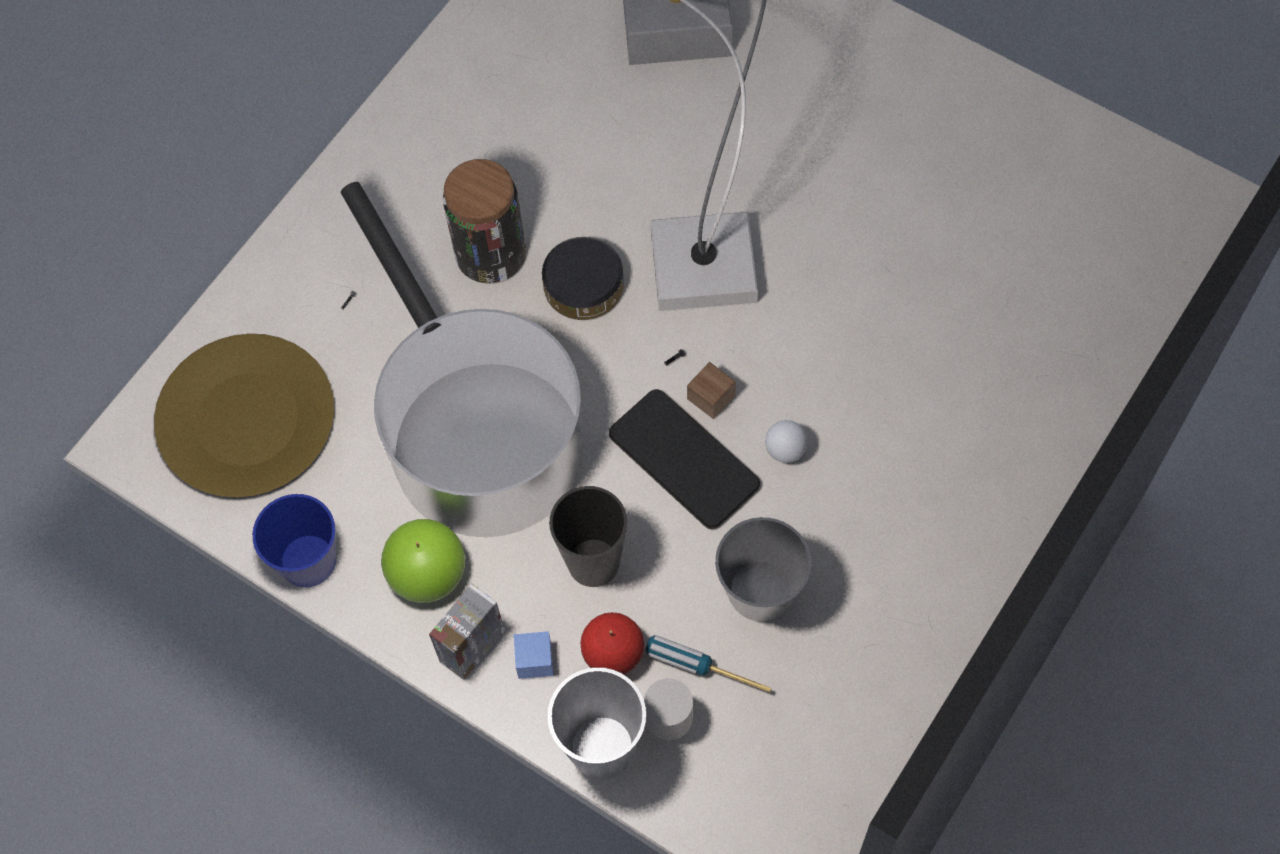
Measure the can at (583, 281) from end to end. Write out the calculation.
Real span ≈ 8.9 cm
Endpoints: (583, 237), (583, 319)
Apparent span = 319 - 237 = 82 px
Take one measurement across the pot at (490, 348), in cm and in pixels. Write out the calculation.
Real span ≈ 17.1 cm
Endpoints: (384, 365), (556, 339)
Apparent span = √((556 - 384)² + (365 - 339)²) = 174 px
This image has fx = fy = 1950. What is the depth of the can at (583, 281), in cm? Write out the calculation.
Depth = focal length · real span / apparent span = 1950 · 8.9 / 82 = 211.6 cm
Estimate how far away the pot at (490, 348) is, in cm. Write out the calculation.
Depth = focal length · real span / apparent span = 1950 · 17.1 / 174 = 191.6 cm
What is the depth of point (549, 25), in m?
2.206
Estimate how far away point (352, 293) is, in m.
2.062
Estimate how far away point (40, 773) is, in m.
2.710
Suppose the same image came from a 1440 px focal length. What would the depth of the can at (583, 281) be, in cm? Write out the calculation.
Depth = focal length · real span / apparent span = 1440 · 8.9 / 82 = 156.3 cm
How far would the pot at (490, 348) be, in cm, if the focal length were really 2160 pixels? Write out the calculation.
Depth = focal length · real span / apparent span = 2160 · 17.1 / 174 = 212.3 cm
